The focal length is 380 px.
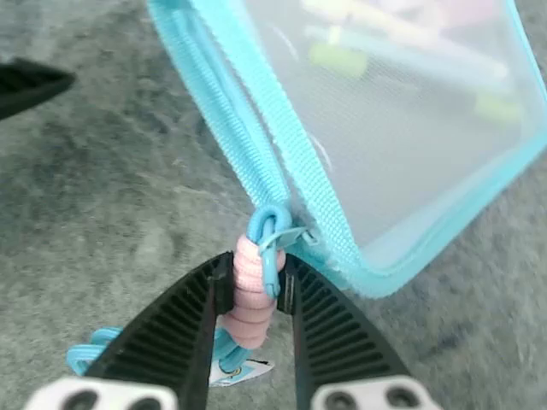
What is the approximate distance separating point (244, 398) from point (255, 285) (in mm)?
118

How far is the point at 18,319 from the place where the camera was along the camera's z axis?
0.200 m

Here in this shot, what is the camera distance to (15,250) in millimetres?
202

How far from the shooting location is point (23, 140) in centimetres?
20.6

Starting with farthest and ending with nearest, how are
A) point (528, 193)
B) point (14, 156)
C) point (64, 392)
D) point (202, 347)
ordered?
point (528, 193), point (14, 156), point (202, 347), point (64, 392)

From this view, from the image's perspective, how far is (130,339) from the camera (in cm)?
8.8

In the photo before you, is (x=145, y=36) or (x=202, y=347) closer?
(x=202, y=347)

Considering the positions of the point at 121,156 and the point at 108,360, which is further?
the point at 121,156

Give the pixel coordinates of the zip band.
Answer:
[255,112]

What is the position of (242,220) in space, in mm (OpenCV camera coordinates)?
(-22, 9, 220)

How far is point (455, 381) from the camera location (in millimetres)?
230

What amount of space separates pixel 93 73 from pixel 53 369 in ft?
0.525

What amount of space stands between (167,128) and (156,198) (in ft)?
0.132

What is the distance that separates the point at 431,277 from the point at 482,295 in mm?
35

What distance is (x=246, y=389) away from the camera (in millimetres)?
213

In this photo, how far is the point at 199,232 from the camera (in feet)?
0.707

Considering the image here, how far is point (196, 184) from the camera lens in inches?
8.56

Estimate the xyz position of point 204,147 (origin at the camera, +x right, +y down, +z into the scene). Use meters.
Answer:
(-0.044, -0.033, 0.220)
